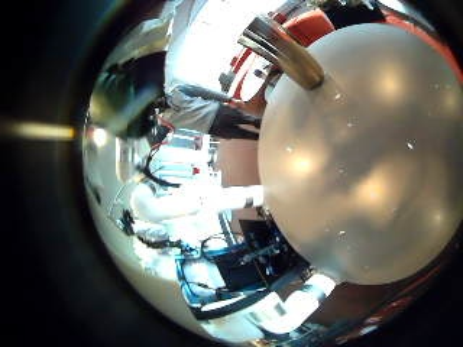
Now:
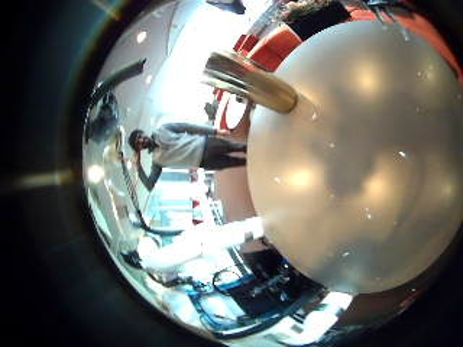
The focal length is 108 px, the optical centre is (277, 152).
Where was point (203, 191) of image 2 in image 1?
[205, 160]
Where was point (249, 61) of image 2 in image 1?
[285, 30]
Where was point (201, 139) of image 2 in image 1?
[215, 106]
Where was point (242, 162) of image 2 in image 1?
[250, 135]
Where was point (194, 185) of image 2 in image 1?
[197, 153]
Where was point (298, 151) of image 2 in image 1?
[316, 126]
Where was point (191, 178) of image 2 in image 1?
[196, 146]
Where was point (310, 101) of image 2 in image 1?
[335, 83]
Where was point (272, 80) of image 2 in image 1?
[304, 54]
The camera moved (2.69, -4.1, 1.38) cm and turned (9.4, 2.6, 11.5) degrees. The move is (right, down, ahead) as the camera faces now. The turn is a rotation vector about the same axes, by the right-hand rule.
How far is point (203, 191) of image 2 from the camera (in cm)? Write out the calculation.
Match in image 1: (205, 160)
Lens distortion: too large to triangulate
Estimated depth ≈ 405.6 cm
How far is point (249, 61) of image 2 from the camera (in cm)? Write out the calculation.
Match in image 1: (285, 30)
Lens distortion: too large to triangulate
Estimated depth ≈ 20.9 cm
